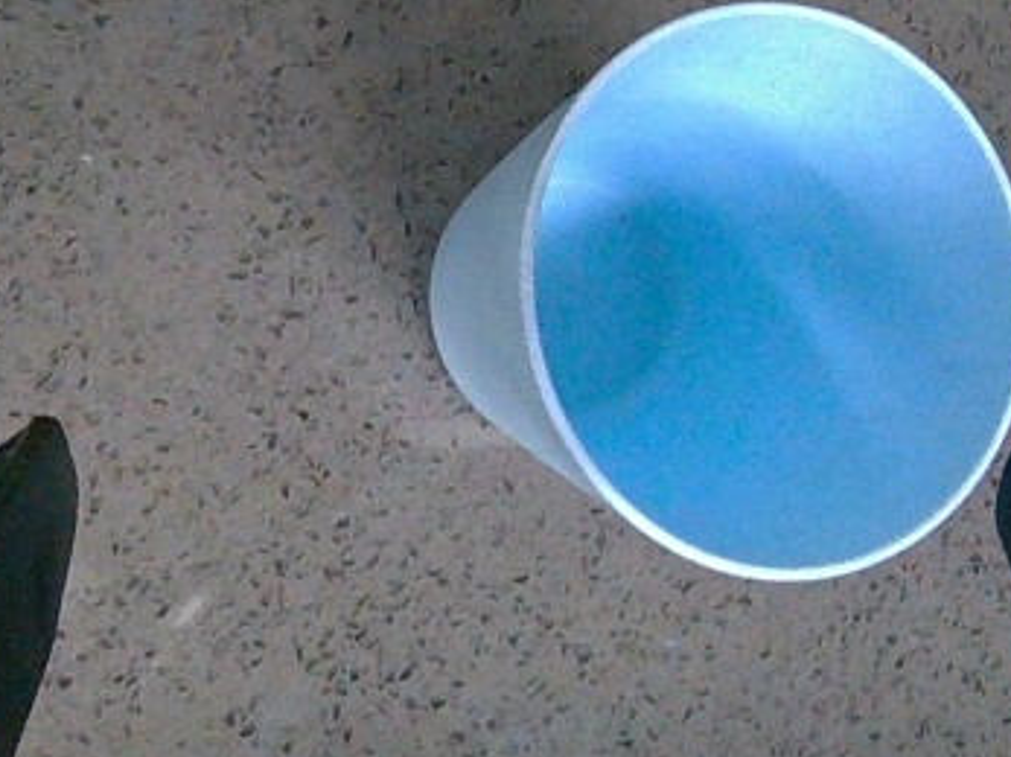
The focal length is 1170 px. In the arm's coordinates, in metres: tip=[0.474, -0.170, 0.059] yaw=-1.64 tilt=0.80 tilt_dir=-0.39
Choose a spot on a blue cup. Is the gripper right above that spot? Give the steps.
Blue cup: pixel (805, 368)
Spot straight below the gripper: (257, 475)
Offset right in the image: about 0.081 m
Offset up in the image: about 0.020 m
Image right, in the arm's axes = (cos(yaw), sin(yaw)) = (cos(-1.64), sin(-1.64)) = (-0.069, -0.998)
Image up, in the arm's axes = (-sin(yaw), cos(yaw)) = (0.998, -0.069)
Move = offset right * image right + offset up * image up = 0.081 * (-0.069, -0.998) + 0.020 * (0.998, -0.069) = (0.014, -0.082) m
New position = tip + move = (0.474, -0.170) + (0.014, -0.082) = (0.488, -0.252) m
Length of the move = sqrt(0.014^2 + (-0.082)^2) = 0.083 m
Lined up (within 0.02 m)? 0.083 >= 0.02, so no
